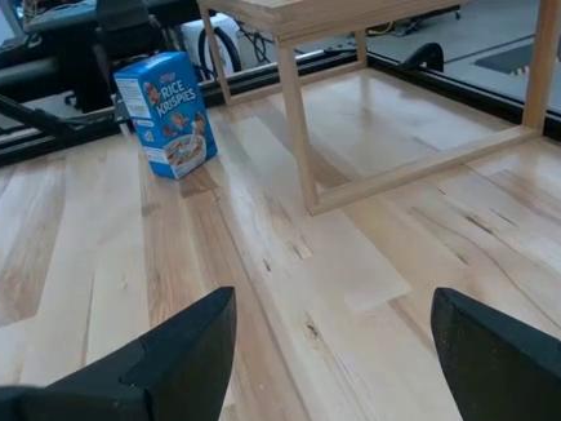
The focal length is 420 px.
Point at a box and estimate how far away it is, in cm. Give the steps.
Location: (156, 83)
Edges: (147, 59), (192, 168)
Size in pixels = √((192 - 147)² + (168 - 59)²) = 118 px
True size ≈ 12.7 cm
Distance = focal length × true size / size in pixels = 420 × 12.7 / 118 = 45.2 cm
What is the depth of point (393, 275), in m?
0.295
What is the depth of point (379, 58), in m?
0.699
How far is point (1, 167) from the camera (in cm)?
64.3
